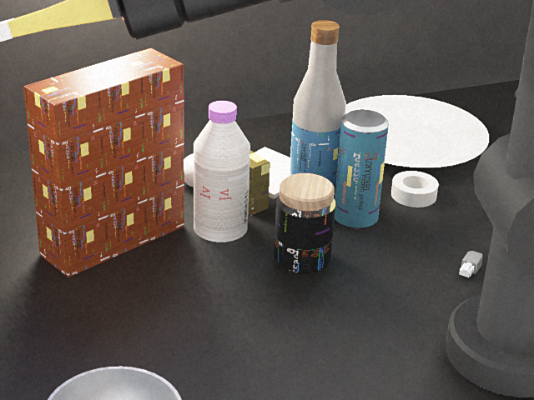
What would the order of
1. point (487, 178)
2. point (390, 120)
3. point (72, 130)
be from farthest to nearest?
point (390, 120) > point (72, 130) > point (487, 178)

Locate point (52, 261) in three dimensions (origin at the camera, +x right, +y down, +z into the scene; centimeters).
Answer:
(-23.1, 6.6, 108.5)

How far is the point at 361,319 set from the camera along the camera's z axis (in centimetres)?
102.9

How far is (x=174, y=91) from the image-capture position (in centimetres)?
106.8

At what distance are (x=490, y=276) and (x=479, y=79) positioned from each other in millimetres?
701

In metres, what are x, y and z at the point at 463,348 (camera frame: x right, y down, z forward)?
(0.185, 0.140, 0.945)

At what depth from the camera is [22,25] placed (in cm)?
74.6

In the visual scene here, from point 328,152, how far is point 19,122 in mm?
428

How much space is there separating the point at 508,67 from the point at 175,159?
689 millimetres

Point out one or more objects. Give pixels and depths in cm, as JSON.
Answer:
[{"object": "can", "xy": [360, 168], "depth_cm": 112.9}]

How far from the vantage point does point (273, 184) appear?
124.5 centimetres

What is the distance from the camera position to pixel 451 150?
134.6cm

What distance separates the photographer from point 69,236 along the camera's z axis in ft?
3.439

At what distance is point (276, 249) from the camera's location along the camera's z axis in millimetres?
1095

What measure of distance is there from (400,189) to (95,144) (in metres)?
0.394

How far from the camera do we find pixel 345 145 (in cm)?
112.7

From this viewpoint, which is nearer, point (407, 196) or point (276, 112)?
point (407, 196)

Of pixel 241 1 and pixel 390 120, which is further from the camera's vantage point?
pixel 390 120
